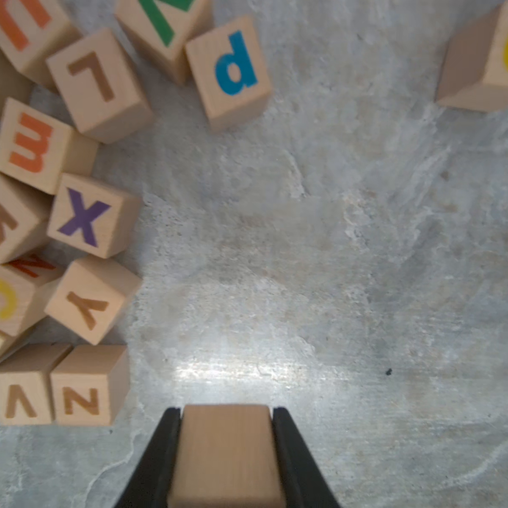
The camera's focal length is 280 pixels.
Seen from the camera, the wooden block at (225, 55) lies at a depth of 11.7 cm.
The width across the light-wood letter block at (92, 67) works out to 3.2 cm.
The camera depth at the light-wood letter block at (92, 67) is 11.7 cm.
